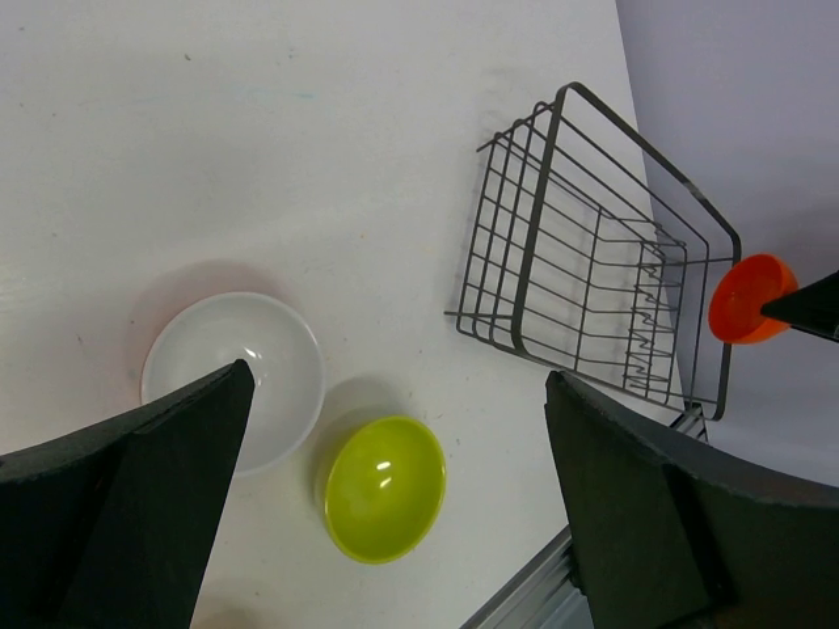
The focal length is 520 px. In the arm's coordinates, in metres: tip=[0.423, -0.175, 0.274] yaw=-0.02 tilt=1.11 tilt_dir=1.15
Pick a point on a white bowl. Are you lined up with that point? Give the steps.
White bowl: at (231, 326)
Spot straight below the gripper: (180, 364)
Gap right in the image ~ 0.032 m
Gap up in the image ~ 0.028 m
Image right, in the arm's axes = (cos(yaw), sin(yaw)) = (cos(-0.02), sin(-0.02)) = (1.000, -0.020)
Image up, in the arm's axes = (-sin(yaw), cos(yaw)) = (0.020, 1.000)
Move = gap right * image right + gap up * image up = 0.032 * (1.000, -0.020) + 0.028 * (0.020, 1.000) = (0.033, 0.027) m
New position = tip + move = (0.423, -0.175) + (0.033, 0.027) = (0.456, -0.148) m
Distance to move = sqrt(0.033**2 + 0.027**2) = 0.043 m
Lined up (within 0.02 m)? 0.043 >= 0.02, so no
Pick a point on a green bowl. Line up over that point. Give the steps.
Green bowl: at (386, 481)
Spot straight below the gripper: (180, 364)
Gap right in the image ~ 0.167 m
Gap up in the image ~ -0.098 m
Image right, in the arm's axes = (cos(yaw), sin(yaw)) = (cos(-0.02), sin(-0.02)) = (1.000, -0.020)
Image up, in the arm's axes = (-sin(yaw), cos(yaw)) = (0.020, 1.000)
Move = gap right * image right + gap up * image up = 0.167 * (1.000, -0.020) + (-0.098) * (0.020, 1.000) = (0.165, -0.101) m
New position = tip + move = (0.423, -0.175) + (0.165, -0.101) = (0.588, -0.276) m
Distance to move = sqrt(0.165**2 + (-0.101)**2) = 0.193 m
Already lined up (within 0.02 m)? 0.193 >= 0.02, so no
